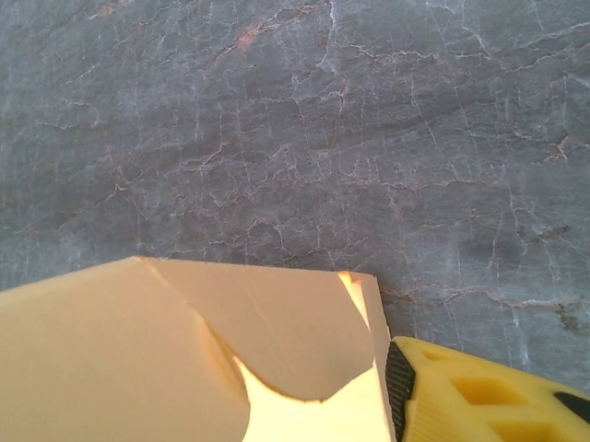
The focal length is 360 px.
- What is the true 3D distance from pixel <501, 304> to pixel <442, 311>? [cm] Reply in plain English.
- A string stretched from pixel <501, 304> to pixel <442, 311> would measure 2.5 centimetres.
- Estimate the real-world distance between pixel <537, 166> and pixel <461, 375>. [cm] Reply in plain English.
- The segment joining pixel <537, 166> and pixel <461, 375> has a length of 12.7 centimetres.
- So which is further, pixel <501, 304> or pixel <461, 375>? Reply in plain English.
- Between pixel <501, 304> and pixel <461, 375>, the one lying at greater depth is pixel <501, 304>.
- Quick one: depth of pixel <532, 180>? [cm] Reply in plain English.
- Pixel <532, 180> lies at roughly 15.9 centimetres from the camera.
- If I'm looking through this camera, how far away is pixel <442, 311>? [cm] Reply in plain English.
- The distance from the camera to pixel <442, 311> is 17.0 centimetres.
